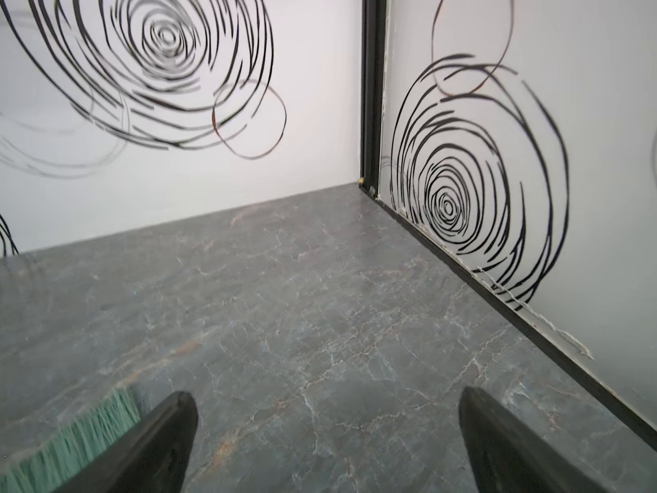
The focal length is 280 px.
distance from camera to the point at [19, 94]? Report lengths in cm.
36.7 cm

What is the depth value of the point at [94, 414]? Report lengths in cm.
20.8 cm

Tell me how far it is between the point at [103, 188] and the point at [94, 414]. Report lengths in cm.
36.8 cm

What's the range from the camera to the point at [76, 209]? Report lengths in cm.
44.7 cm

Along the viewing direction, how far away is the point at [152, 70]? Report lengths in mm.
400 mm

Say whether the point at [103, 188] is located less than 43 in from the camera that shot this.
yep

